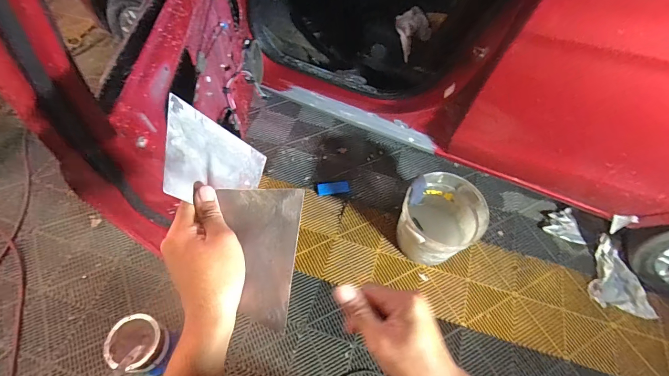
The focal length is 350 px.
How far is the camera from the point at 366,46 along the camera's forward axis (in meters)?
1.385

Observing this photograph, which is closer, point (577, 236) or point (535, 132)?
point (535, 132)

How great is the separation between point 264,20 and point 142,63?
1.193 metres

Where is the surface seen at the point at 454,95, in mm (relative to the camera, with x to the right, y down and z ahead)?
(413, -318, 1193)

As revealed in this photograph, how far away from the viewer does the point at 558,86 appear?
1159 mm

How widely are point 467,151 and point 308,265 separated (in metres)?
0.859

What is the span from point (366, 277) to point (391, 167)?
1.778ft

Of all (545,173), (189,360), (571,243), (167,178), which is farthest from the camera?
(571,243)

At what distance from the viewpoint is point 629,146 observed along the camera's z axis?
3.402ft

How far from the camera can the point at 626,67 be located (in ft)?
3.074

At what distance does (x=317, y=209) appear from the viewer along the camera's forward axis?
1.560 m

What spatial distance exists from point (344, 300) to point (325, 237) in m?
1.171

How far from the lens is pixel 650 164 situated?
3.381ft

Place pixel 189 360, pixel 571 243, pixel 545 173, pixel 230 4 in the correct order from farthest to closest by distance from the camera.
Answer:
pixel 571 243, pixel 545 173, pixel 230 4, pixel 189 360

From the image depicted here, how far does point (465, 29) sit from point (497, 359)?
45.42 inches

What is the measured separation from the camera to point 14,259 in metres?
1.299

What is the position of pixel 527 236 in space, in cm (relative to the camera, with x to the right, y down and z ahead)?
(84.2, 21.3, 151.4)

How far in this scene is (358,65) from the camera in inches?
57.36

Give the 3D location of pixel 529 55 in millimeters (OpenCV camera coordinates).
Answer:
(673, -458, 1198)

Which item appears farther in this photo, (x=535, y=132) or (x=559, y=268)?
(x=559, y=268)

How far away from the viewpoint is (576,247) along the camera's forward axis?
4.855 feet

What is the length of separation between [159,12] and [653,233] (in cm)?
165.5

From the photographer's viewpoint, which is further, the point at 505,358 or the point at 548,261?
the point at 548,261
